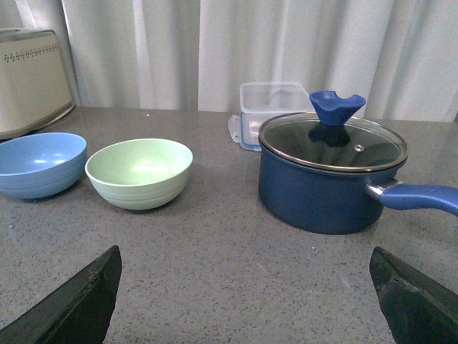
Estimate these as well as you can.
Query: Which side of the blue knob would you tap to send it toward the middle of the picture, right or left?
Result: Right
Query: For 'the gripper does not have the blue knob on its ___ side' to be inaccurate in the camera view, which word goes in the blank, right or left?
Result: Right
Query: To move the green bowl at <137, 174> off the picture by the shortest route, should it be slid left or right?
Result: Left
